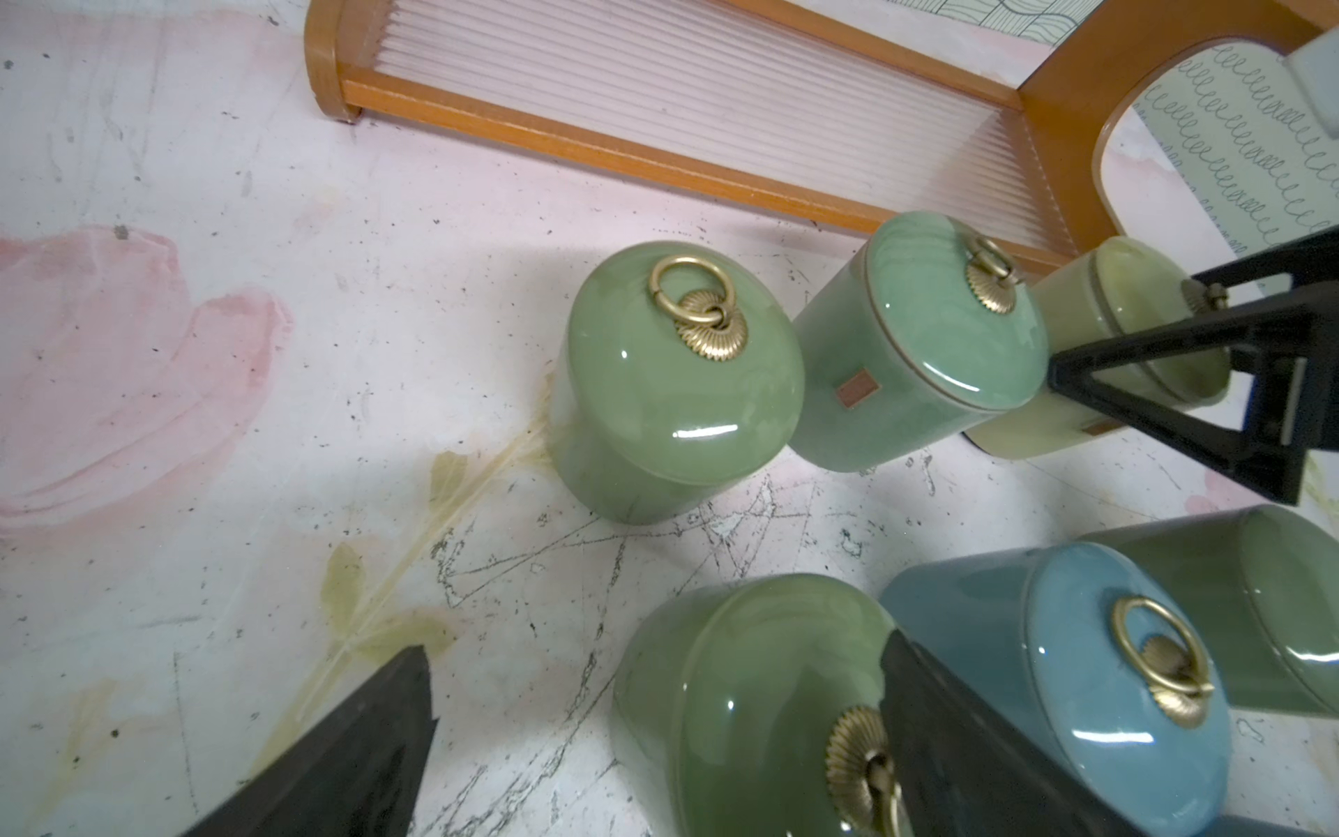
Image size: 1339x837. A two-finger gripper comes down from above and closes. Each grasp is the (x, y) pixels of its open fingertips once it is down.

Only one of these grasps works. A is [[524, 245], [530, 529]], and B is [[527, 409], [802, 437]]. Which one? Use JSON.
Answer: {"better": "B", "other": "slips"}

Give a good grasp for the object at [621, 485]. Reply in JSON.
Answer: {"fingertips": [[563, 289], [785, 471]]}

